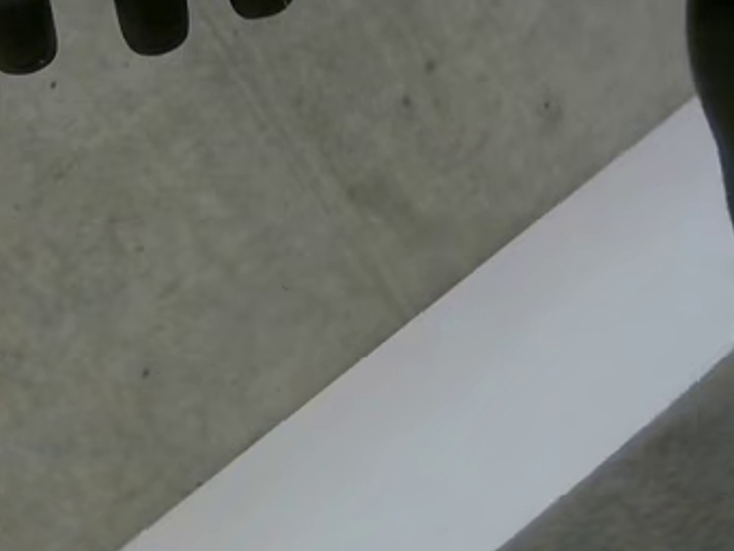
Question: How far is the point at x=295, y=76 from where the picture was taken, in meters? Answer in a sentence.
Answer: The point at x=295, y=76 has a depth from the camera of 0.689 m.

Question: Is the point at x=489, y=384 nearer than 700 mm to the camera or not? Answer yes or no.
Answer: yes

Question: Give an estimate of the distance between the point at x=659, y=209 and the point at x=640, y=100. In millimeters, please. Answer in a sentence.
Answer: The segment joining the point at x=659, y=209 and the point at x=640, y=100 has a length of 216 mm.

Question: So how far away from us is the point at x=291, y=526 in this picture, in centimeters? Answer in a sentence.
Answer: From where the picture was taken, the point at x=291, y=526 is about 50.4 cm away.

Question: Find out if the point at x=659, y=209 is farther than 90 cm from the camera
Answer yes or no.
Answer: no

